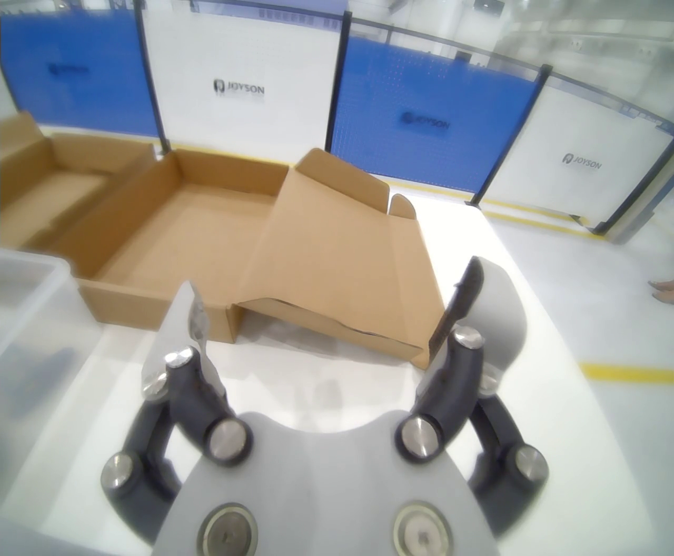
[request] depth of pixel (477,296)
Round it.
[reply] 3 in.
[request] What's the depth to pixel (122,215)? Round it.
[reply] 14 in.
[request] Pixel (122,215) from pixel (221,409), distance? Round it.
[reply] 16 in.
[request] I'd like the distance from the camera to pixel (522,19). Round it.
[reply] 61 in.
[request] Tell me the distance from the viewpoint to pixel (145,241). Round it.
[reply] 15 in.
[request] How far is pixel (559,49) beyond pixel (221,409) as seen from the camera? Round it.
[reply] 62 in.
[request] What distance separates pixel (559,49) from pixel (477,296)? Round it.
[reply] 111 in.
